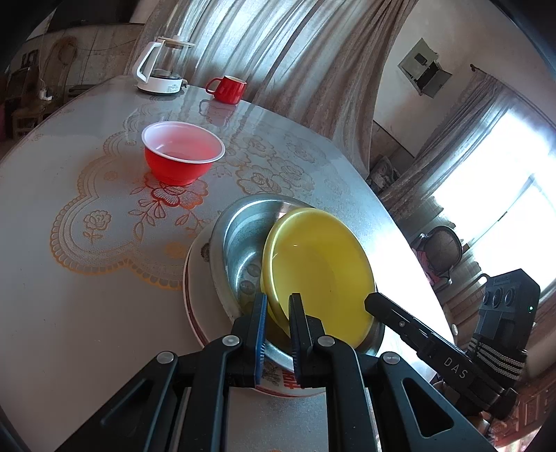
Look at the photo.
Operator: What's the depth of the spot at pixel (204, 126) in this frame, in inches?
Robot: 15.5 inches.
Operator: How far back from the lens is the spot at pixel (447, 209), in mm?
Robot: 1808 millimeters.
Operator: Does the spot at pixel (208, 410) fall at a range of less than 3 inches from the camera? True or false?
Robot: True.
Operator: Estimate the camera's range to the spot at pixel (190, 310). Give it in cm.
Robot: 13.4 centimeters.
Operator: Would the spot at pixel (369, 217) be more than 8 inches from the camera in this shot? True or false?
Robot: True.
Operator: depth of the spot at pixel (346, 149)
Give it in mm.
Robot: 1795 millimeters.
